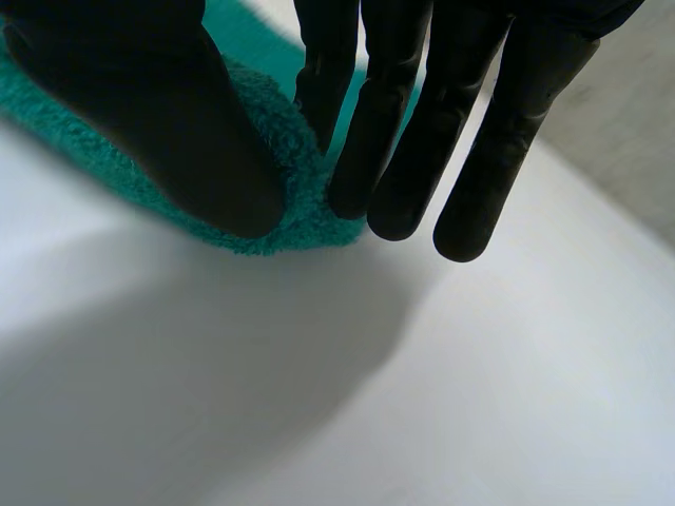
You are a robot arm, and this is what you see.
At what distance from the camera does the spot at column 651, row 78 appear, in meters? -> 0.480m
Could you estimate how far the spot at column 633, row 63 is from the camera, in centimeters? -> 48.5cm
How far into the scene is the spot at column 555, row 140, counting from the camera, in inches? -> 21.9in
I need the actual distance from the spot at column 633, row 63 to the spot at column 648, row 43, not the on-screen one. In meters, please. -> 0.022m
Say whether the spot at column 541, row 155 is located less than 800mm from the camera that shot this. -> Yes
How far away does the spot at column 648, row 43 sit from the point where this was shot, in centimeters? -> 47.3cm
